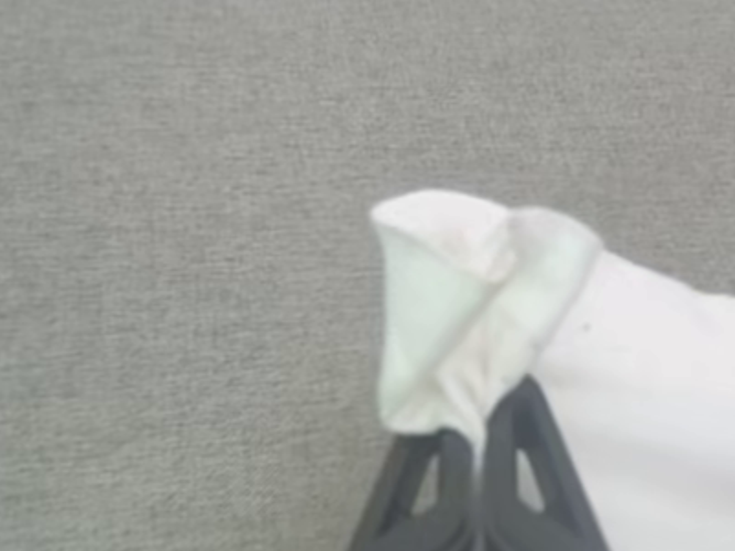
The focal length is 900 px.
measured depth of point (275, 456):
8 inches
spatial distance point (347, 284) to point (65, 520):
3 inches
point (132, 335) observed depth:
9 inches
point (211, 249) depth (from camera):
10 inches
camera-to-point (129, 140) distance:
11 inches
point (65, 520) camera depth:
8 inches
